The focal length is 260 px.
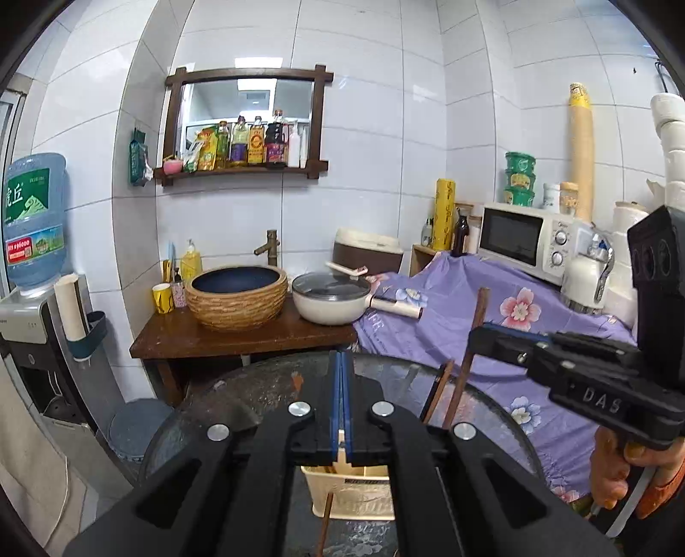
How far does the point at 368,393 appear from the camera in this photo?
92 mm

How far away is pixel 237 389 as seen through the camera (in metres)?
0.575

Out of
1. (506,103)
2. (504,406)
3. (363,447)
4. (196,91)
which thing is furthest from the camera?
(506,103)

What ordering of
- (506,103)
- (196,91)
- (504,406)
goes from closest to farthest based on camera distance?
(504,406) → (196,91) → (506,103)

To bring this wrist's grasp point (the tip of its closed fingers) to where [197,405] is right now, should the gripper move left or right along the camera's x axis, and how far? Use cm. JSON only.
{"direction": "left", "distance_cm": 33.6}

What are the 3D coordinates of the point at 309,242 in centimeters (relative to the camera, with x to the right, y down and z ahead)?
(-15.4, -22.3, 122.7)

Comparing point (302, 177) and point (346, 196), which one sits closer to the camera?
point (302, 177)

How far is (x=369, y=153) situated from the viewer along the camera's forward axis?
1.168 metres

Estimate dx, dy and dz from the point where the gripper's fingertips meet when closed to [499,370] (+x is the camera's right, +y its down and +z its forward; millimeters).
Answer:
(487, 214, 549)

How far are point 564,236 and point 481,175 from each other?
0.590 m

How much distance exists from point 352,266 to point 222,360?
0.712 m

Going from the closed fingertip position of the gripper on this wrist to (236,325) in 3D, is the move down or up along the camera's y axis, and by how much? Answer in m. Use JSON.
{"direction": "down", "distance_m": 0.081}

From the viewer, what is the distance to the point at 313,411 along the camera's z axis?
7.9 centimetres

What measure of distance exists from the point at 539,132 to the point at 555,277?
83.4cm

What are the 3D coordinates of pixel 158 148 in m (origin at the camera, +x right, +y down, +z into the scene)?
(-0.824, -0.635, 0.833)

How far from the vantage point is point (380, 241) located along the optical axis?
111.1 centimetres

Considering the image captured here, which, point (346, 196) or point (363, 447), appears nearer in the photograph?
point (363, 447)

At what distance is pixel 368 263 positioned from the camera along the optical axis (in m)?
1.067

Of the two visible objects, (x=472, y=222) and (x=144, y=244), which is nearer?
(x=144, y=244)

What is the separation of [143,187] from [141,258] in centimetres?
28.9

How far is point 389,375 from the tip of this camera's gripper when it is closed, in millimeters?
577

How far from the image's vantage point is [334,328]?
2.963ft

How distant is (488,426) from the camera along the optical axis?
18.11 inches

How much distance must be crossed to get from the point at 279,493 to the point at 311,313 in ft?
2.747

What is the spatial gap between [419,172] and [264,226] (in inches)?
33.80

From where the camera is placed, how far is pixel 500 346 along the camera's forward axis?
0.128 m

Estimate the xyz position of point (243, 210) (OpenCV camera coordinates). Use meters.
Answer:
(-0.442, -0.353, 1.078)
